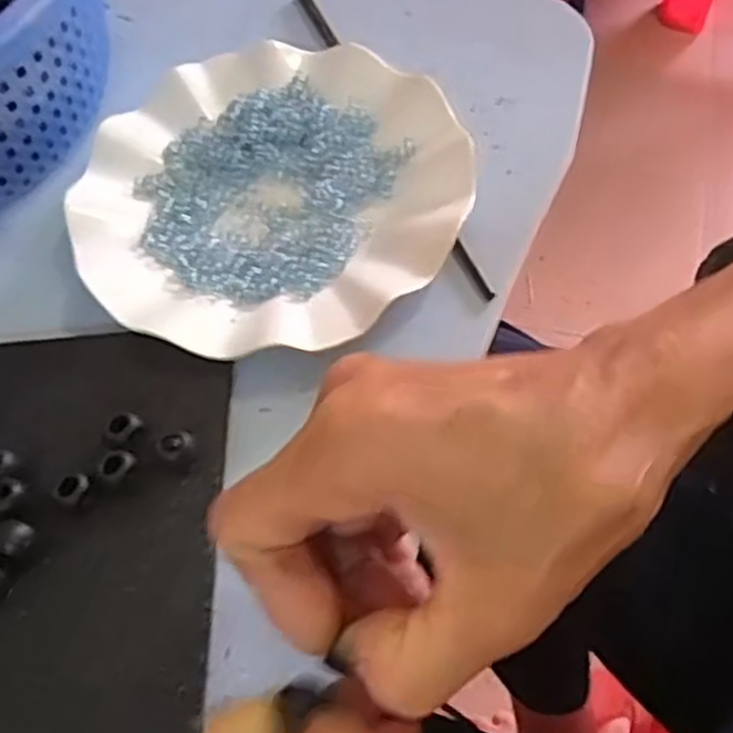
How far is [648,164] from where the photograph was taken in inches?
54.79

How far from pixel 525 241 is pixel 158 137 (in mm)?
191

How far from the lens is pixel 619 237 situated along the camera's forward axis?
1292 mm

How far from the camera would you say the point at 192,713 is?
279 mm

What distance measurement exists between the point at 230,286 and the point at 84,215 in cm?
8.2

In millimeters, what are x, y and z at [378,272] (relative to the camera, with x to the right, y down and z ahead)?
(5, -41, 354)

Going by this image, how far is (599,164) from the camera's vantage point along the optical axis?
136.3cm

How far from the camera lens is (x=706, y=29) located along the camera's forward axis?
1.541 meters

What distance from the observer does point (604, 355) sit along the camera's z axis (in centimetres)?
21.2

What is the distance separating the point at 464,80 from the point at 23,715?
0.344 m

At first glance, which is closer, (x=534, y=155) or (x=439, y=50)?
(x=534, y=155)

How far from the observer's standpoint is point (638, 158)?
1391 millimetres

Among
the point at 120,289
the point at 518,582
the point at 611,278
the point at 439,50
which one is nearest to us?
the point at 518,582

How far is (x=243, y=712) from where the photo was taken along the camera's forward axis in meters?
0.224

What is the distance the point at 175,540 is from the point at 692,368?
0.638 feet

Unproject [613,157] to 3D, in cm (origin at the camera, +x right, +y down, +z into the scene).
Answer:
(42.7, -36.0, 137.5)

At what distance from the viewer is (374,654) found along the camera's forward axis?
203 mm

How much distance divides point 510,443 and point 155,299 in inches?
8.36

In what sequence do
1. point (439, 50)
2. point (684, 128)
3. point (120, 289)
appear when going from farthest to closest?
point (684, 128) → point (439, 50) → point (120, 289)

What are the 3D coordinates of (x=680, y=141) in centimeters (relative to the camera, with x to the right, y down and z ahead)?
(56.7, -40.6, 143.0)

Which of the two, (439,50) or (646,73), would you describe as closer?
(439,50)

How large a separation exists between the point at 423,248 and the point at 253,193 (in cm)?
9.5

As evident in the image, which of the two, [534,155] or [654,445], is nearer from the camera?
[654,445]
